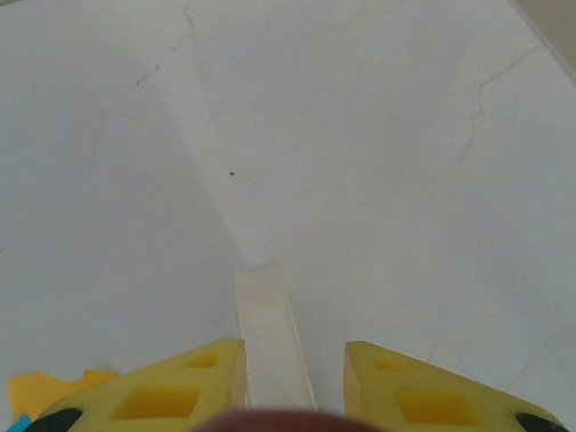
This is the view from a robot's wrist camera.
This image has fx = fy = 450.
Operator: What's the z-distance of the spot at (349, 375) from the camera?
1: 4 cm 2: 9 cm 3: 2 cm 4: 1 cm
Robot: 2
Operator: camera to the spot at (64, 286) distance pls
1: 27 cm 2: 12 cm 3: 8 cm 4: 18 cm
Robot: 1
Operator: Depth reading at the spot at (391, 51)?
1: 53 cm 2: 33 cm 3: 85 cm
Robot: 2
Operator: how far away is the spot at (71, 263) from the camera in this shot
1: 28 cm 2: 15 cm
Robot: 1
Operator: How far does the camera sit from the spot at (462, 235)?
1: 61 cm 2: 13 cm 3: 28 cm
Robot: 3
